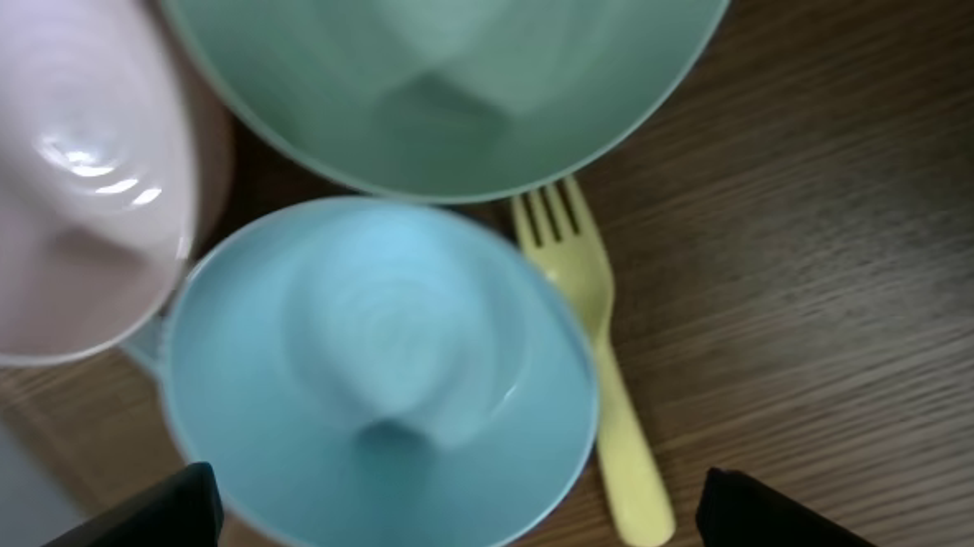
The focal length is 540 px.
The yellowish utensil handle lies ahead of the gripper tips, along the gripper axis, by 8.6 cm.
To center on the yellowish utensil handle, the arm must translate right.
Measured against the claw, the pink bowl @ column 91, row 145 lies left.
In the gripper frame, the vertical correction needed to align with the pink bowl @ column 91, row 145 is 4.5 cm up.
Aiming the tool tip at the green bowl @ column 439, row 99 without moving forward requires 1.1 cm left and 5.8 cm up.
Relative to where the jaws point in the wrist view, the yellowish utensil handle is 9.2 cm down.
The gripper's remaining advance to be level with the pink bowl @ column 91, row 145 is 9.8 cm.
